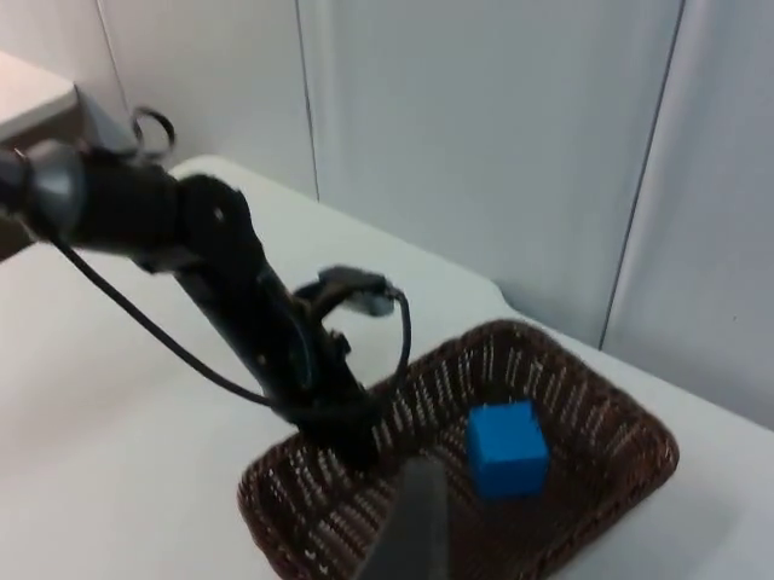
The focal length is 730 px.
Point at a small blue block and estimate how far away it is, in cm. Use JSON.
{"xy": [506, 444], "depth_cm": 58.1}
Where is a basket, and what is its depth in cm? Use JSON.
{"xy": [316, 514], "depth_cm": 58.0}
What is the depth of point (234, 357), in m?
0.753
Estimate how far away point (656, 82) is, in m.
0.581
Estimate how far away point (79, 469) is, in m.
0.652
